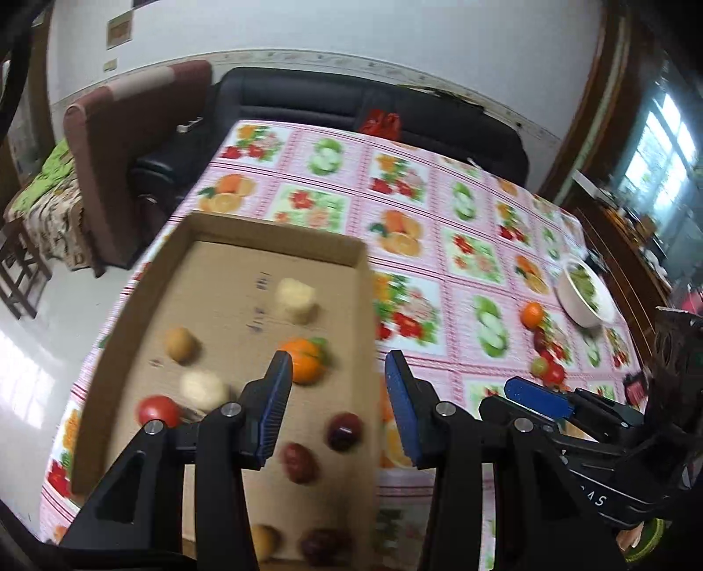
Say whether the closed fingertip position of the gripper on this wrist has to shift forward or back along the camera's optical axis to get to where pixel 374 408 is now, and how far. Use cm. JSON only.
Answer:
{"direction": "forward", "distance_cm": 4.4}

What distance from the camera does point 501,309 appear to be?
311 millimetres

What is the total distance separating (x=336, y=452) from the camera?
0.177 m

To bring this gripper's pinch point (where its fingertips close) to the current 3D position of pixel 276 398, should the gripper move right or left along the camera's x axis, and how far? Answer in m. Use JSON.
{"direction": "left", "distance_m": 0.022}

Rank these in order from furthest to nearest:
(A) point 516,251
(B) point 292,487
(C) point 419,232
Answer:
(A) point 516,251
(C) point 419,232
(B) point 292,487

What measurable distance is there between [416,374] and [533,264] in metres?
0.348

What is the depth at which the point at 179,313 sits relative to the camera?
222 millimetres

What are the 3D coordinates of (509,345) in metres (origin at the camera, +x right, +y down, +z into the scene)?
(0.208, 0.069, 0.277)

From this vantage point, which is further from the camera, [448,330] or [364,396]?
[448,330]

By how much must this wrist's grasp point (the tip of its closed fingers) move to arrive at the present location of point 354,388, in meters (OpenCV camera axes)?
(0.014, 0.048, 0.082)

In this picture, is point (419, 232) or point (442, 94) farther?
point (442, 94)

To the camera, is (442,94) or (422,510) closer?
(422,510)

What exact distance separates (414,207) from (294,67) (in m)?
1.455

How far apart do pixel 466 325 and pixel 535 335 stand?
0.110 meters

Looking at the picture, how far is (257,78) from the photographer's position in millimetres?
1089

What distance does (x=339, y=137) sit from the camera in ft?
1.375

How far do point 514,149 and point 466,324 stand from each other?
1.514 meters

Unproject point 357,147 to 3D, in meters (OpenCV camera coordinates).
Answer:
(0.033, -0.239, 0.418)

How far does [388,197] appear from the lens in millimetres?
395

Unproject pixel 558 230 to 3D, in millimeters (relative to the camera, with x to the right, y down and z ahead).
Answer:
(524, -137, 474)

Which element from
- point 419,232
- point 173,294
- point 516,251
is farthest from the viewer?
point 516,251

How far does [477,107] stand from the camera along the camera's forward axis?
117.4 cm

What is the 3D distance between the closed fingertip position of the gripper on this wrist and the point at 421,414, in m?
0.060

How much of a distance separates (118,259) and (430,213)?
4.742 ft

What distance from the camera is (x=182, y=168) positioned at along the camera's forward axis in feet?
3.069

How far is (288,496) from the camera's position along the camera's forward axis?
0.485 ft

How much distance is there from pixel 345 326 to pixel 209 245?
0.178 meters
